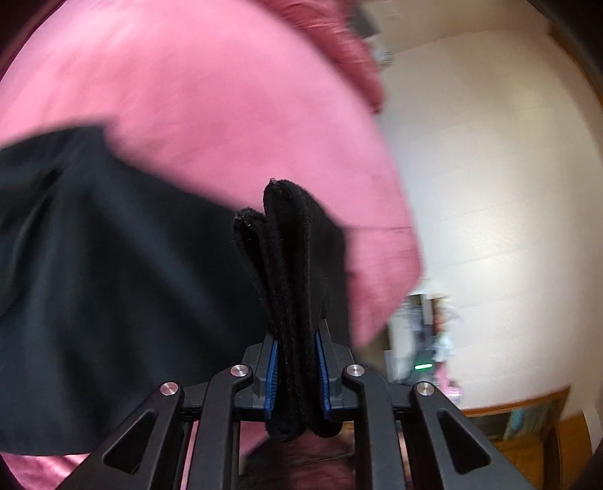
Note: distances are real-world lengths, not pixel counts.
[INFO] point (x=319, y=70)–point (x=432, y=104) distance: 1.51 m
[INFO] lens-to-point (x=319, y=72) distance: 0.62 m
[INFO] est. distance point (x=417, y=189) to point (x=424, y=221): 0.26 m
